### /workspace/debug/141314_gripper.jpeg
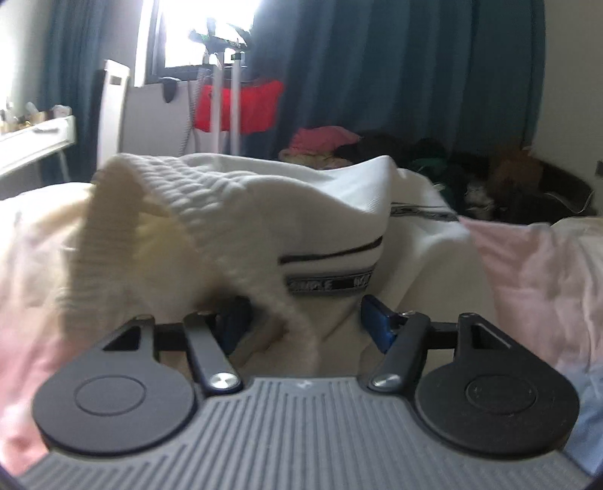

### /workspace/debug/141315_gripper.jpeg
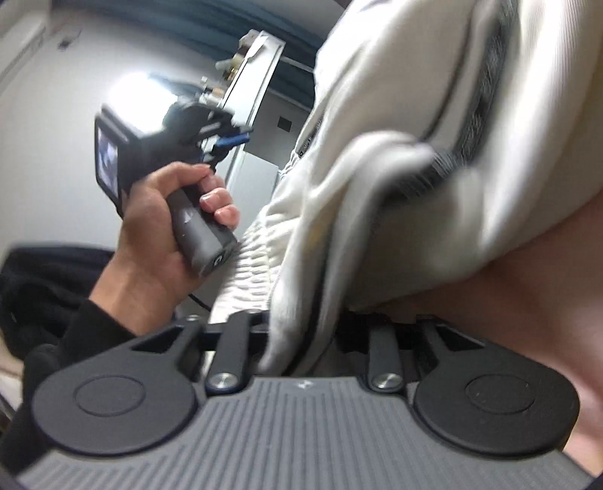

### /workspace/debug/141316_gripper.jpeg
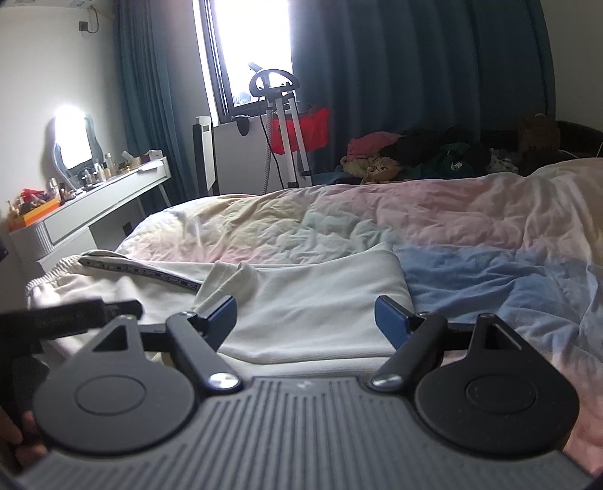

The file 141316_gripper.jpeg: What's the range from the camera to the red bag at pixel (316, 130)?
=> 50.9 inches from the camera.
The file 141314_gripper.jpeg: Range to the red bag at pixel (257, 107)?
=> Close to 35.8 inches.
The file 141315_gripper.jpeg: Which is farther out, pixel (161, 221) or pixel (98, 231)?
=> Pixel (98, 231) is the farther one.
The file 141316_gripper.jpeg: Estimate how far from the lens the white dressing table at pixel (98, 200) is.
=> It's 48.5 inches away.
